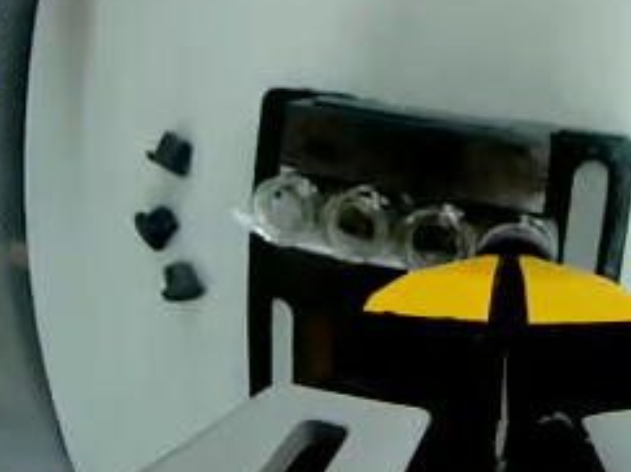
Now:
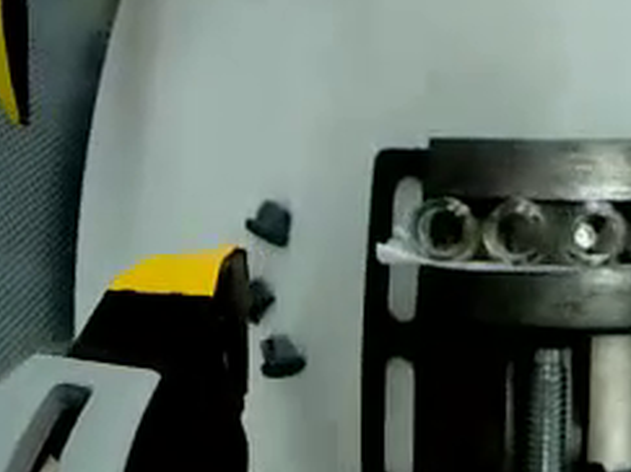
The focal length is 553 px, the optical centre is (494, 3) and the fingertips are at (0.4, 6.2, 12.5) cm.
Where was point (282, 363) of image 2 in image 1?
[183, 288]
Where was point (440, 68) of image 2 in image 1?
[362, 13]
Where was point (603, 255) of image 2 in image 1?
[440, 253]
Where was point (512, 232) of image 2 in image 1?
[355, 217]
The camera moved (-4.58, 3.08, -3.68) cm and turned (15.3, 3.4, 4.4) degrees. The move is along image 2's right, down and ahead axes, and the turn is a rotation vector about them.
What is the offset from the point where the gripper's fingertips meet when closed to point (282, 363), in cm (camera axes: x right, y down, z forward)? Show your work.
Match in image 1: (183, 288)
Lens distortion: too large to triangulate
Depth by eye ≈ 16.8 cm
Right of the camera ≈ -8.2 cm
Down from the camera ≈ 13.8 cm
From the fingertips = (right, down, depth) − fingertips = (-8.2, 13.8, 16.8) − (0.4, 6.2, 12.5) = (-8.6, 7.6, 4.3) cm
Would the fingertips close on that exact spot? no
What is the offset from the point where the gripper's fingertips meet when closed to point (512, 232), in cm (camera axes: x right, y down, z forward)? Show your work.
Match in image 1: (355, 217)
Lens distortion: significant, but it mostly cancels in the depth
Corrected for the turn = (355, 217) rotated by (-15.3, -3.4, -4.4) degrees = (320, 432)
Shift in y = 432 − 232 = 200 px
Pixels from centre = 432 − 3 = 429 px
Depth = (focal length × move down − pixels from centre × move ahead) ÷ shift = (553 × 3.08 − 429 × (-3.68)) ÷ 200 = (1703.24 − (-1578.72)) ÷ 200 = 3281.96 ÷ 200 = 16.4 cm
Right of the camera ≈ 0.6 cm
Down from the camera ≈ 7.2 cm
From the fingertips = (right, down, depth) − fingertips = (0.6, 7.2, 16.4) − (0.4, 6.2, 12.5) = (0.2, 1.0, 3.9) cm
Would the fingertips close on that exact spot? no
